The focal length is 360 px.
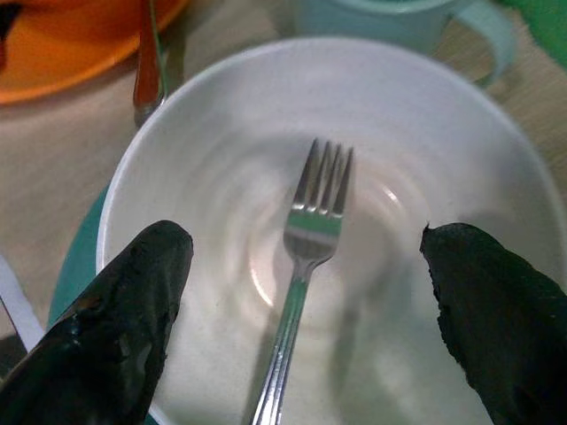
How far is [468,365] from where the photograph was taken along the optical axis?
3.20 inches

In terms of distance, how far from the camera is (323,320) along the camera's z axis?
0.474 ft

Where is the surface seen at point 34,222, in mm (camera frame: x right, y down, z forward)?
(-120, 7, 172)

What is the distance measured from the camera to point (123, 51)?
180 mm

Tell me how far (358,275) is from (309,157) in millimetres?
54

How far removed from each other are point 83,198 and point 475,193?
173 millimetres

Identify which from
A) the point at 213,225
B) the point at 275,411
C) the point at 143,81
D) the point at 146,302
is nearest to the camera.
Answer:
the point at 146,302

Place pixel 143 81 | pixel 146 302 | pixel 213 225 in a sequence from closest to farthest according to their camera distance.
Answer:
pixel 146 302
pixel 213 225
pixel 143 81

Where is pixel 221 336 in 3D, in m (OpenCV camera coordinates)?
(-0.023, 0.048, 0.134)

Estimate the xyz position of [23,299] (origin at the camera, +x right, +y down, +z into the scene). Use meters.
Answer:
(-0.118, 0.041, 0.162)

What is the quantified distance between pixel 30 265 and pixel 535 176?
206mm

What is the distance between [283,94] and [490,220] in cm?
8.6

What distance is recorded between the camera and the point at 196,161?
0.436 feet

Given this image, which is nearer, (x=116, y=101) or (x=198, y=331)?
(x=198, y=331)

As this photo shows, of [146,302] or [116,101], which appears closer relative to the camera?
[146,302]

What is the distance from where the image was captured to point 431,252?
0.095 metres

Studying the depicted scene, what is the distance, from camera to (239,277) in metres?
0.150

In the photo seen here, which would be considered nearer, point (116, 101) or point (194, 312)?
point (194, 312)

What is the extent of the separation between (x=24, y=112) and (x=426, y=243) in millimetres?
206

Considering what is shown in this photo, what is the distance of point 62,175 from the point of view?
17.8 cm

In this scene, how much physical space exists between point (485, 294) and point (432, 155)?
0.077 m

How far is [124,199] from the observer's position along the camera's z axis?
112 millimetres

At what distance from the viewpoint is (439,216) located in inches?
5.53
